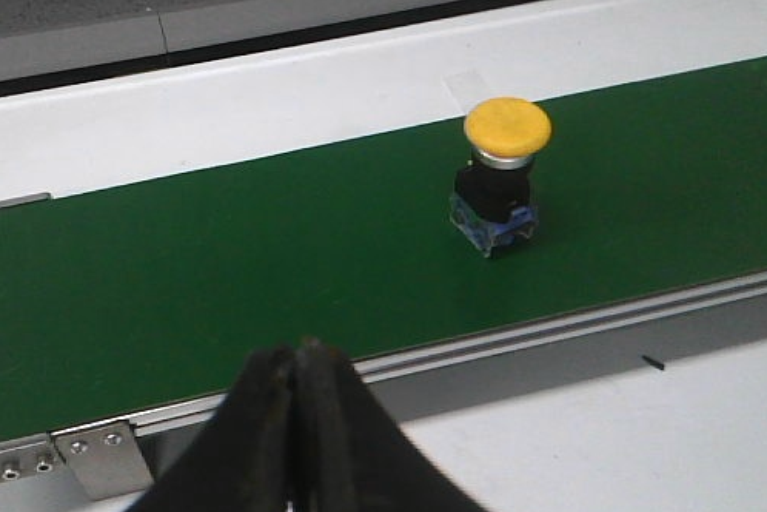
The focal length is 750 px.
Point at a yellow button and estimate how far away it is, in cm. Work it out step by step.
Location: (505, 127)
Opposite edges: (464, 128), (550, 128)
Span in pixels = 550 - 464 = 86 px
Real span ≈ 3.7 cm
Distance = focal length × real span / span in pixels = 750 × 3.7 / 86 = 32.3 cm
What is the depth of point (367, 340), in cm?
35.8
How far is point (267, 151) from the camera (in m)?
0.552
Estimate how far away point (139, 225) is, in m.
0.418
